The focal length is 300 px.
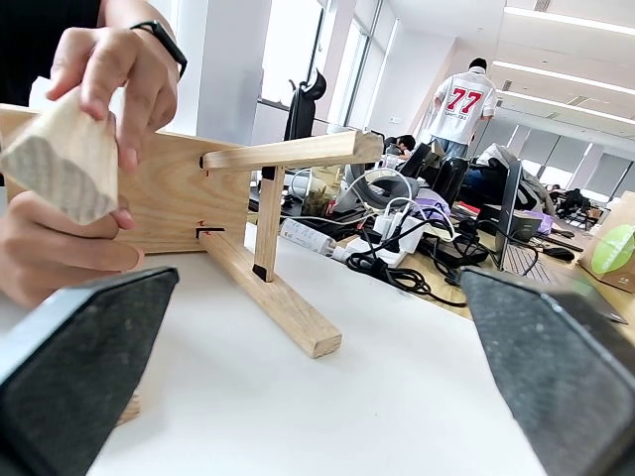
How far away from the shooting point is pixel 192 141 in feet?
1.10

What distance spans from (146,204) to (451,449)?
37.3 cm

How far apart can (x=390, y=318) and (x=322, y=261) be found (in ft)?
0.49

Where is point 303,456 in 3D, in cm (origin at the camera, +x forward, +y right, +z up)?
(20.0, -0.9, -13.3)

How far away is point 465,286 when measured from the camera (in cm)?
9.7

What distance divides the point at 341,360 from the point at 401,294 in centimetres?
18.9

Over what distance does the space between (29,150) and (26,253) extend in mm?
90

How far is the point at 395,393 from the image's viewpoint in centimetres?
27.0

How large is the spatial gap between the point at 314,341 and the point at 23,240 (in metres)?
0.22

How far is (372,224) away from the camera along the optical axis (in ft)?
2.21

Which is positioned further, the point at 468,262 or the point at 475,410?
the point at 468,262

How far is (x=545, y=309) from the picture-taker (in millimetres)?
69

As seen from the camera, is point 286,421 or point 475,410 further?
point 475,410

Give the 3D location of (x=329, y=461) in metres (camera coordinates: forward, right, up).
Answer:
(0.202, 0.009, -0.138)

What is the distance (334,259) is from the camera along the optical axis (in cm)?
50.6

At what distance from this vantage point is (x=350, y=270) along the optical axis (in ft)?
1.56

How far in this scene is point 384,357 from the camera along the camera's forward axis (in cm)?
30.8

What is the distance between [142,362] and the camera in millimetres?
76

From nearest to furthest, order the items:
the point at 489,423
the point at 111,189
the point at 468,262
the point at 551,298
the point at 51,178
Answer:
the point at 551,298
the point at 51,178
the point at 111,189
the point at 489,423
the point at 468,262

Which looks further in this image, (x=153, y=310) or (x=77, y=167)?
(x=77, y=167)

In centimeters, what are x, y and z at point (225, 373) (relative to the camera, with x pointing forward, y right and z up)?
(24.3, -7.4, -9.5)

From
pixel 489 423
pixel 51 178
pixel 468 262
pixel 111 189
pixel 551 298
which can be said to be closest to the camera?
pixel 551 298

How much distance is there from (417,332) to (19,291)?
0.37m
